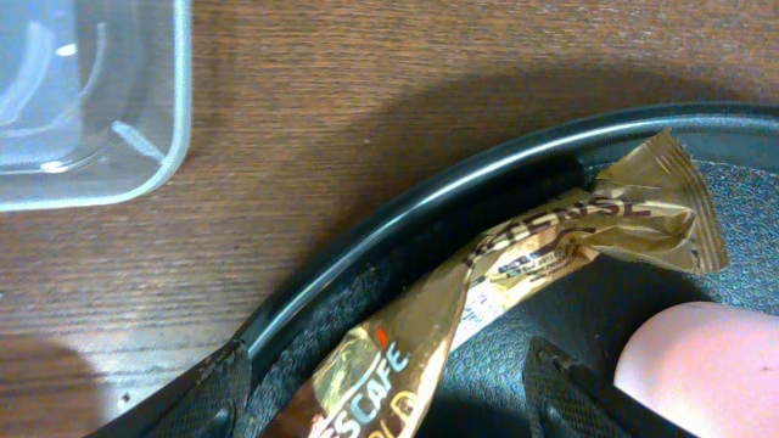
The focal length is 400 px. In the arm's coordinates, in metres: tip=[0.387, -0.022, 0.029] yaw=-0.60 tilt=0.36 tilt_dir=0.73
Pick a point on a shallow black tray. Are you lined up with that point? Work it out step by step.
Shallow black tray: pixel (593, 308)
Spot straight below the gripper: (381, 333)
Error right in the image ≈ 0.076 m
Error up in the image ≈ -0.001 m
Image right, in the arm's axes = (cos(yaw), sin(yaw)) = (cos(-0.60), sin(-0.60)) = (0.825, -0.565)
Image up, in the arm's axes = (-sin(yaw), cos(yaw)) = (0.565, 0.825)
Move = error right · image right + error up · image up = 0.076 · (0.825, -0.565) + (-0.001) · (0.565, 0.825) = (0.062, -0.044) m
New position = tip + move = (0.387, -0.022) + (0.062, -0.044) = (0.449, -0.066) m
Length of the move = √(0.062² + (-0.044)²) = 0.076 m
Lined up (within 0.02 m)? 0.076 ≥ 0.02, so no
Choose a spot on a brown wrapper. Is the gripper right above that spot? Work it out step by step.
Brown wrapper: pixel (645, 219)
Spot straight below the gripper: (381, 333)
Error right in the image ≈ 0.070 m
Error up in the image ≈ 0.033 m
Image right, in the arm's axes = (cos(yaw), sin(yaw)) = (cos(-0.60), sin(-0.60)) = (0.825, -0.565)
Image up, in the arm's axes = (-sin(yaw), cos(yaw)) = (0.565, 0.825)
Move = error right · image right + error up · image up = 0.070 · (0.825, -0.565) + 0.033 · (0.565, 0.825) = (0.076, -0.012) m
New position = tip + move = (0.387, -0.022) + (0.076, -0.012) = (0.463, -0.034) m
Length of the move = √(0.076² + (-0.012)²) = 0.077 m
Lined up (within 0.02 m)? 0.077 ≥ 0.02, so no
